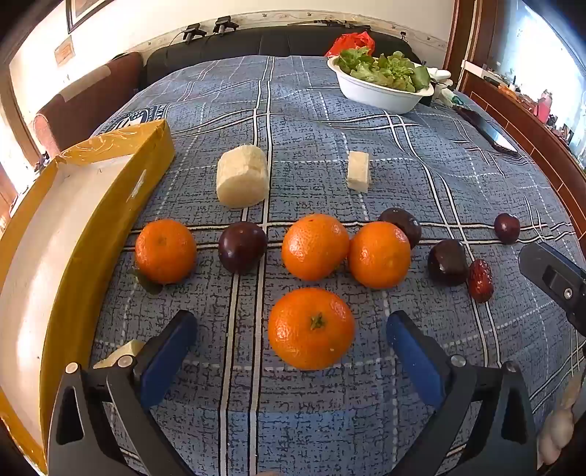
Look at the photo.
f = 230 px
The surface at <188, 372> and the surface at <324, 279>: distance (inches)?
3.6 in

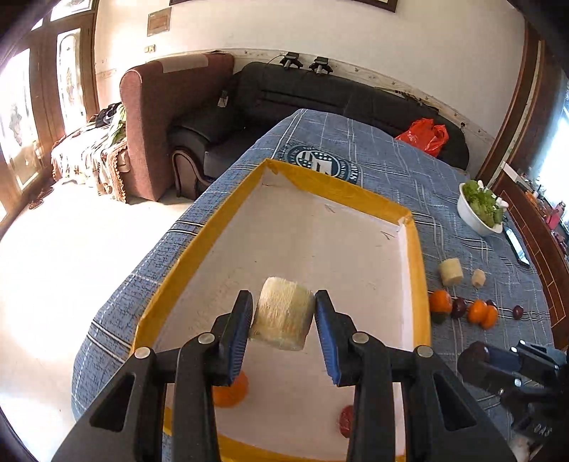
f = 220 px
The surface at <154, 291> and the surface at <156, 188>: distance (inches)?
51.8 in

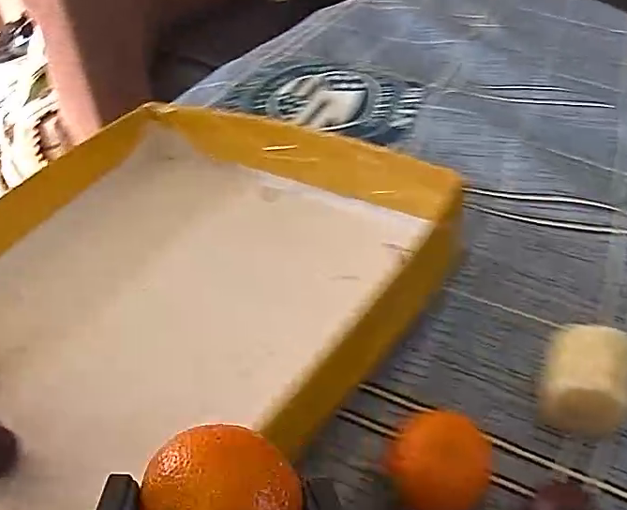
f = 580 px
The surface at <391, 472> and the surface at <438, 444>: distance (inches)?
0.7 in

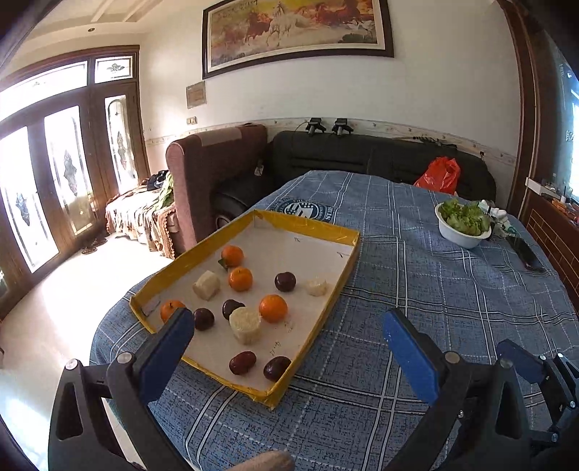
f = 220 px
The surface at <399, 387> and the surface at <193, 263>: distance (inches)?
13.5 in

